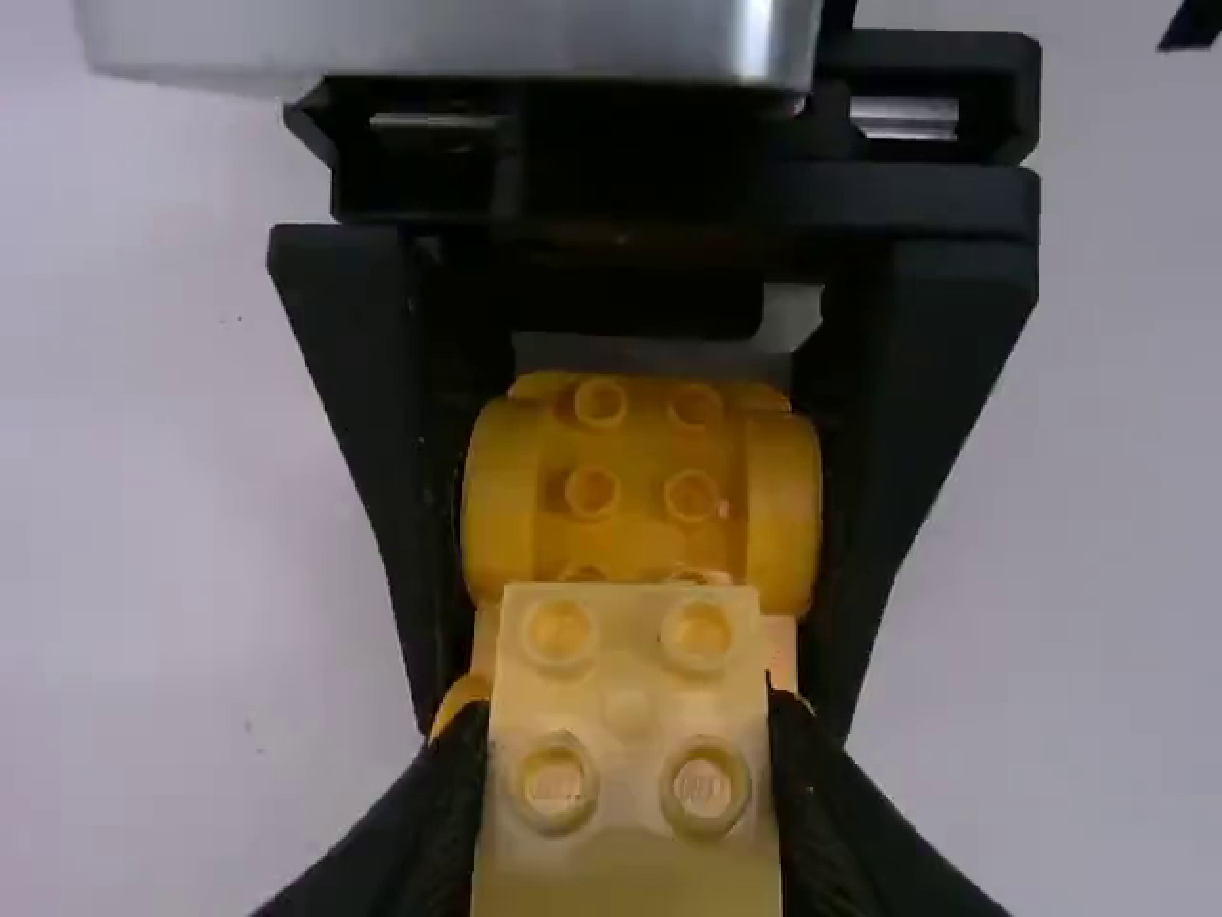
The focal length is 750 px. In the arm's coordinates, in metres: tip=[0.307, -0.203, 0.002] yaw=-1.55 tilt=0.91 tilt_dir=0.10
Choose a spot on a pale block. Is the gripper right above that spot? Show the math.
Pale block: pixel (629, 660)
Spot straight below the gripper: (631, 736)
Gap right in the picture: about 0.001 m
Gap up in the picture: about 0.008 m
Picture right, in the arm's axes = (cos(yaw), sin(yaw)) = (cos(-1.55), sin(-1.55)) = (0.021, -1.000)
Picture up, in the arm's axes = (-sin(yaw), cos(yaw)) = (1.000, 0.021)
Move = gap right * picture right + gap up * picture up = 0.001 * (0.021, -1.000) + 0.008 * (1.000, 0.021) = (0.008, -0.001) m
New position = tip + move = (0.307, -0.203) + (0.008, -0.001) = (0.315, -0.204) m
Length of the move = sqrt(0.008^2 + (-0.001)^2) = 0.008 m
Lined up (within 0.02 m)? 0.008 < 0.02, so yes
